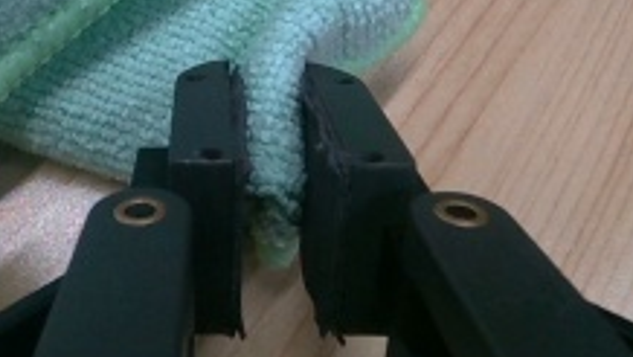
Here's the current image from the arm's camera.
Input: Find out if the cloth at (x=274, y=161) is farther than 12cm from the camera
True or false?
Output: False
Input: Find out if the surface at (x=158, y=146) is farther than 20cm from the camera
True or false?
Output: False
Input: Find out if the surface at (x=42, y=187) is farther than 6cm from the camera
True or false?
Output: True
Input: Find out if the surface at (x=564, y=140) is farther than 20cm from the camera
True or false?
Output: False
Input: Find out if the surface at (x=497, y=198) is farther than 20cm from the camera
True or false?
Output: False
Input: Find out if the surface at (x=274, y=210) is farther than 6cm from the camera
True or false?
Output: True
